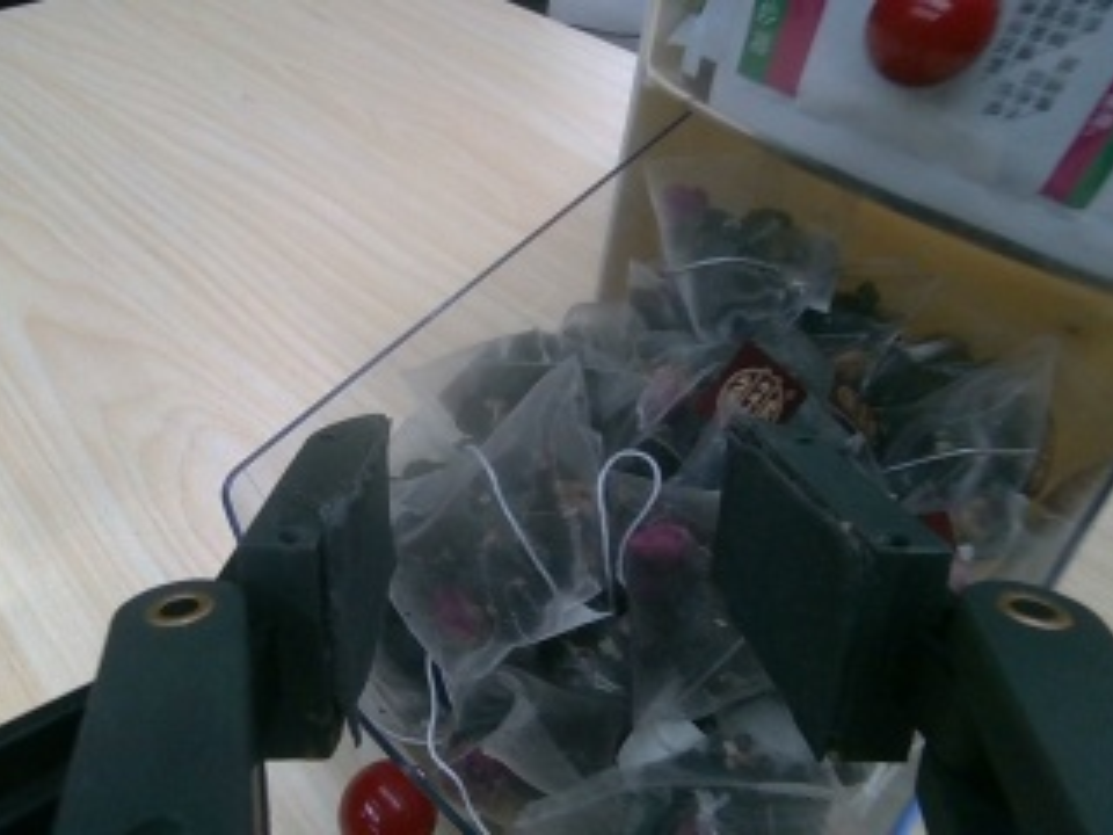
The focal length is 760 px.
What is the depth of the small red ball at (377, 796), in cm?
13.3
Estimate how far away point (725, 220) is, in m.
0.184
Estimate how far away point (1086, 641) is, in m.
0.060
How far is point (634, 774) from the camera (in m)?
0.121
